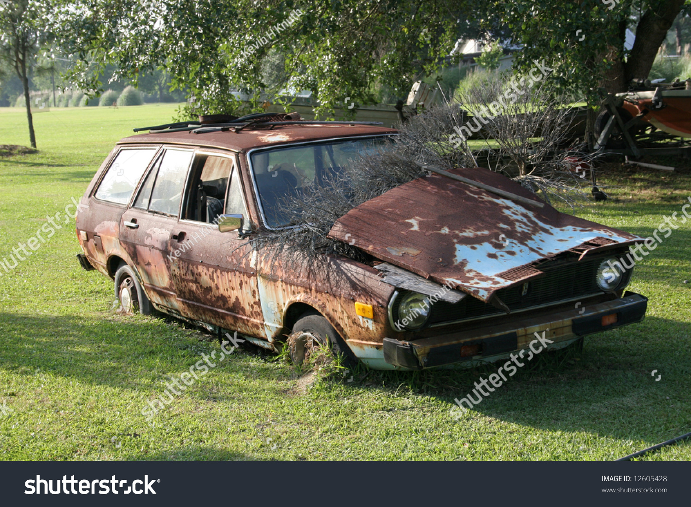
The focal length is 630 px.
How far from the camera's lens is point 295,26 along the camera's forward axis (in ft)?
28.5

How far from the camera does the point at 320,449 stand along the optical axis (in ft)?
11.5

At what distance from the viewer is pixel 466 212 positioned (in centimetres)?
420

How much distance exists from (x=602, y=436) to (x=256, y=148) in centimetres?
307

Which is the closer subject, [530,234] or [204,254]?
[530,234]

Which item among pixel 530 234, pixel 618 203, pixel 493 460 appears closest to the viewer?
pixel 493 460

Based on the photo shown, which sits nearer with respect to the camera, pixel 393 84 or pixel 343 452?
pixel 343 452

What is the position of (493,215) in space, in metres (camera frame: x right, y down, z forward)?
(0.98, -0.25, 4.20)

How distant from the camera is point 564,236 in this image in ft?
13.5

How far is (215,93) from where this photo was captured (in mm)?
9914

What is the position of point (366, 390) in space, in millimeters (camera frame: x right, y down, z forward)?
(138, 898, 4145)

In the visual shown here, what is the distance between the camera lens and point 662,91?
11633 mm

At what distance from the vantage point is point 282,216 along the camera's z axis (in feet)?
14.9

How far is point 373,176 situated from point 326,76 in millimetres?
6411

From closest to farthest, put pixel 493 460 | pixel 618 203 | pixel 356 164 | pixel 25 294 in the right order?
1. pixel 493 460
2. pixel 356 164
3. pixel 25 294
4. pixel 618 203

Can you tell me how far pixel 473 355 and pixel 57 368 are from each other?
318 cm

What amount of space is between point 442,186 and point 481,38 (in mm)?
42536

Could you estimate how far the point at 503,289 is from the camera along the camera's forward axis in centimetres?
374

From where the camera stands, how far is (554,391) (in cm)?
409

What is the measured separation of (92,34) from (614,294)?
27.7ft

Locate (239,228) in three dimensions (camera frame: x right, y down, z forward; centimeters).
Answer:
(-75, -18, 450)

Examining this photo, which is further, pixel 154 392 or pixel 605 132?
pixel 605 132

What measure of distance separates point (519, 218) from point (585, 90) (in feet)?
15.3
